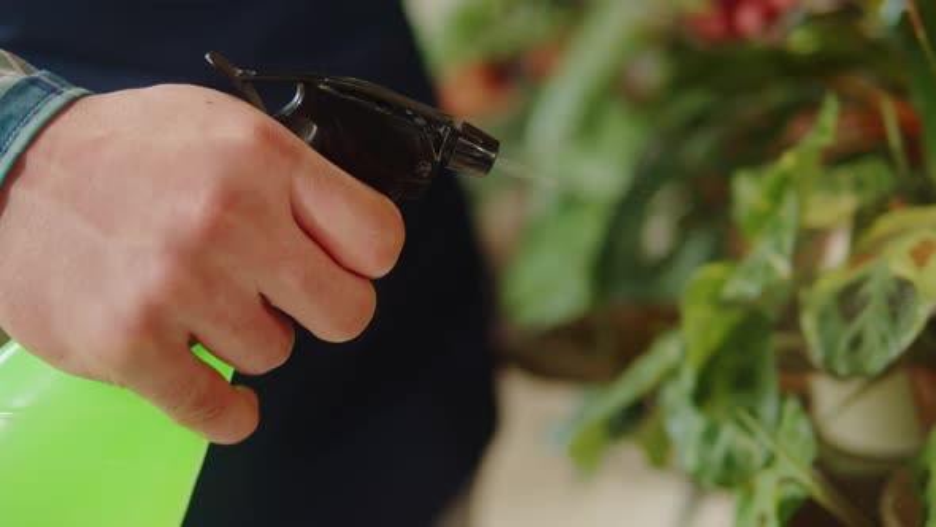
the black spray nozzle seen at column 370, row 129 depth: 41 centimeters.
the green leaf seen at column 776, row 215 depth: 51 centimeters.
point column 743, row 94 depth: 67 centimeters.
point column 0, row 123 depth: 39 centimeters.
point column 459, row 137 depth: 42 centimeters.
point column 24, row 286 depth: 38 centimeters.
